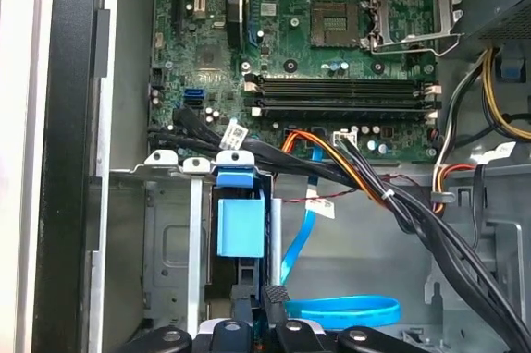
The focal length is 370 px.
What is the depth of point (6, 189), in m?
0.333
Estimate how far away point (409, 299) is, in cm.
31.4
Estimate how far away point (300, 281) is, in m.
0.318
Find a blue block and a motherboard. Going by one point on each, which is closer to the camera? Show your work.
Blue block: at (240, 239), depth ~ 16.6 cm
Motherboard: at (265, 20), depth ~ 32.1 cm
Comparison: 16.6 < 32.1
Closer: blue block
